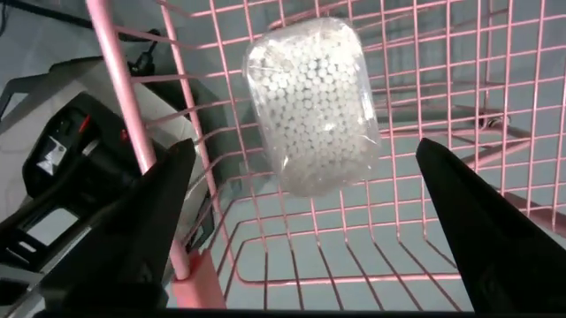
The actual distance between the point at <110, 137> and the point at <74, 148> is close to 108 mm.
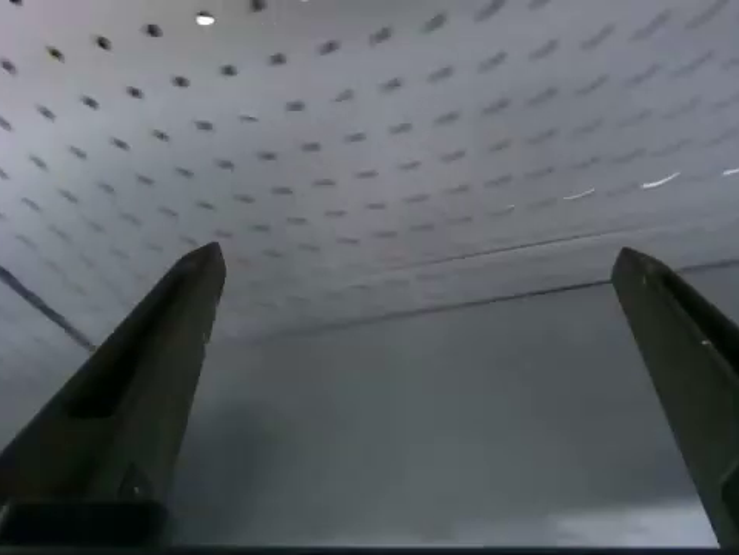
The actual distance between the point at <727, 475> and the point at <371, 28> is close to 280 mm.
